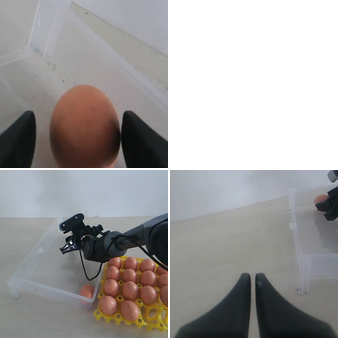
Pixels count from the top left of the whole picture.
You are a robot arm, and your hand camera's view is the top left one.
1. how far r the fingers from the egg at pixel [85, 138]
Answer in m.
0.010 m.
